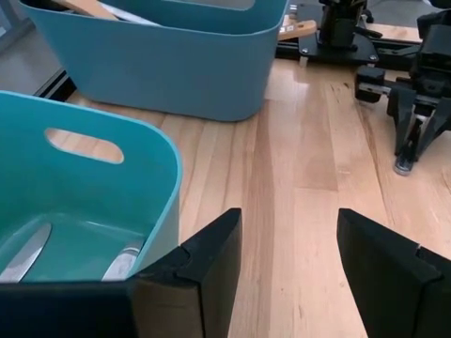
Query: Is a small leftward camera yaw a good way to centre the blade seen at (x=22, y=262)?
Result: Yes
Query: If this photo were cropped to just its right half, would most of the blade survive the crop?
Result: No
